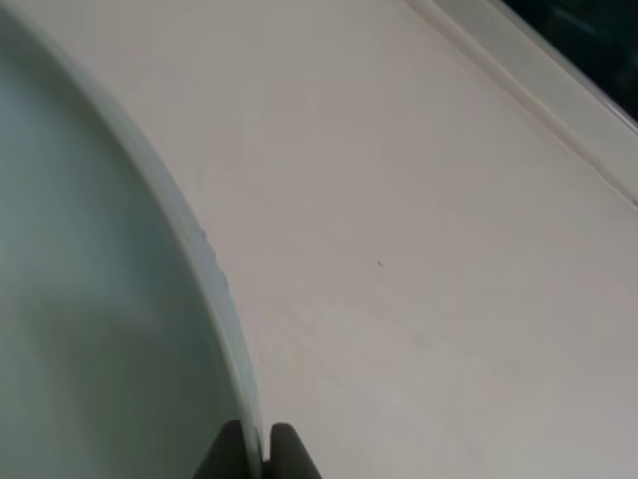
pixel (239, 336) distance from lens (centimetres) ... 46.7
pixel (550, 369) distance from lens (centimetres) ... 42.5
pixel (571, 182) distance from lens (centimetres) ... 37.9
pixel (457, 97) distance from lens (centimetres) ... 36.5
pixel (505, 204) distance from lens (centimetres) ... 38.2
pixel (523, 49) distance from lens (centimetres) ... 36.4
